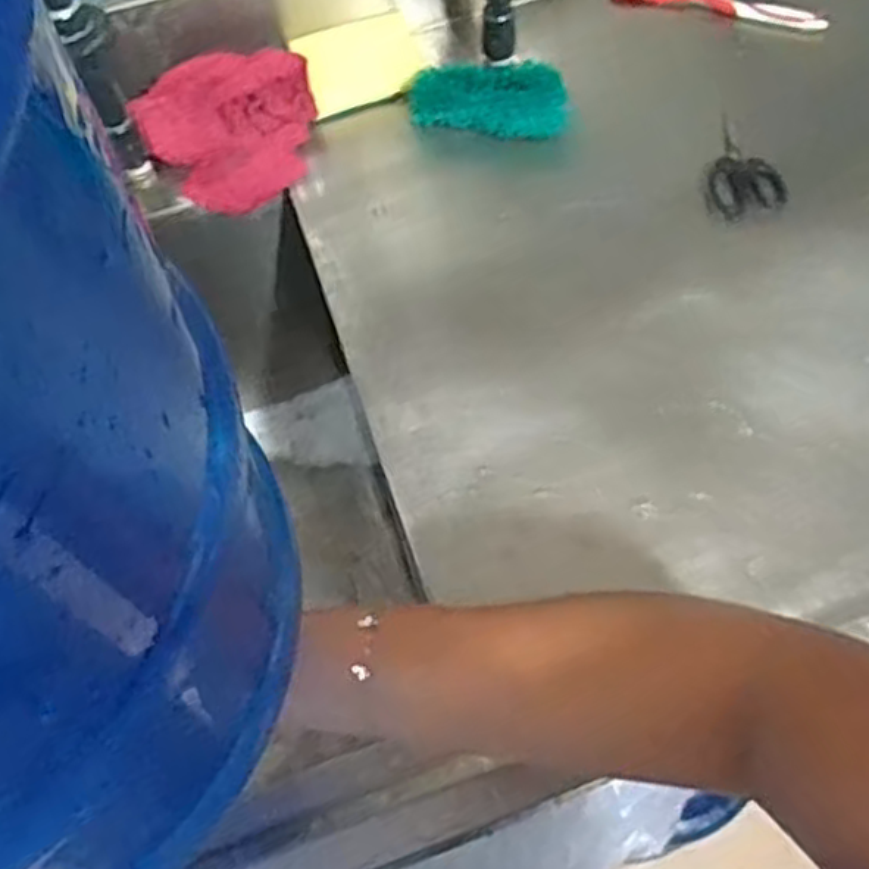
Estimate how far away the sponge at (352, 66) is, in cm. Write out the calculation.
Edges: (307, 80), (426, 42)
Real size ≈ 10.1 cm
Size in pixels = √((426 - 307)² + (80 - 42)²) = 125 px
Focal length ≈ 950 px
Distance = focal length · real size / size in pixels = 950 · 10.1 / 125 = 76.8 cm
